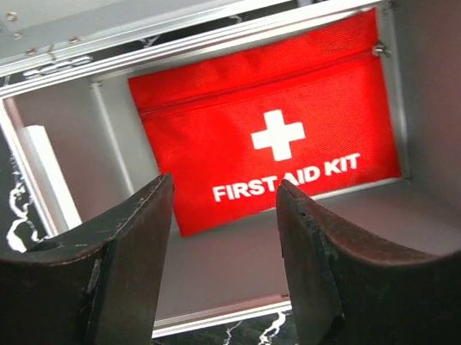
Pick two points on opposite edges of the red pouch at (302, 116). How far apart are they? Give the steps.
Physical span ≈ 17.9 cm
Edge pixels: (156, 158), (385, 93)
Apparent span = √((385 − 156)² + (158 − 93)²) = 238 px
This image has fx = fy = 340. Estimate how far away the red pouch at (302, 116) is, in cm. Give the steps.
Depth = focal length × physical span ÷ apparent span = 340 × 17.9 ÷ 238 = 25.6 cm
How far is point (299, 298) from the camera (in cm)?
10.0
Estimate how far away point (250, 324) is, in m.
0.34
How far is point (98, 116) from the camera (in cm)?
27.0
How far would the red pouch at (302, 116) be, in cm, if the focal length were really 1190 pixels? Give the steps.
Depth = focal length × physical span ÷ apparent span = 1190 × 17.9 ÷ 238 = 89.5 cm
